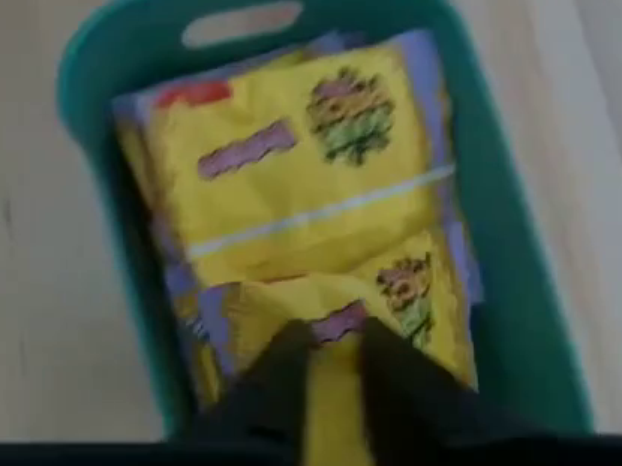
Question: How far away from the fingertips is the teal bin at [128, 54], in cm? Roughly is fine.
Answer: 9 centimeters

